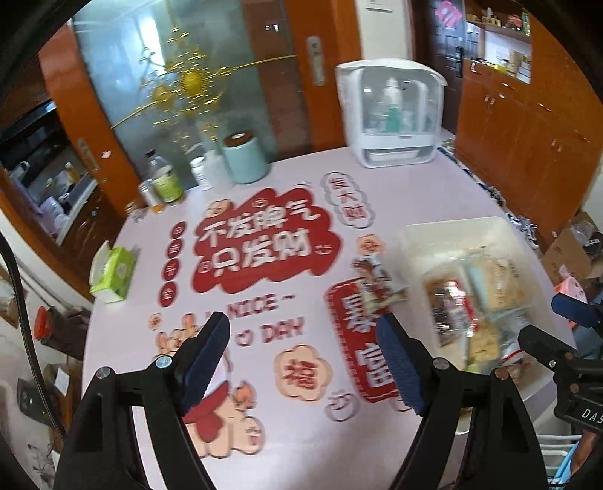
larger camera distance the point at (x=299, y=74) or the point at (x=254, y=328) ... The point at (x=299, y=74).
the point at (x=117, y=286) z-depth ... 17.1in.
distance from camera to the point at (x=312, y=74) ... 20.3in.
